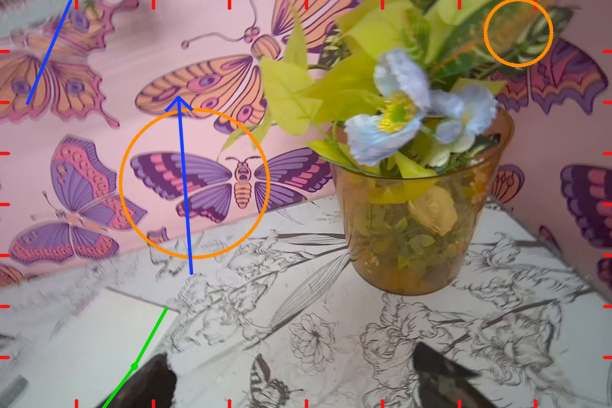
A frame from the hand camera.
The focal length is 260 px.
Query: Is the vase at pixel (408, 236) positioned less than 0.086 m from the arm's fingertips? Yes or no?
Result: No
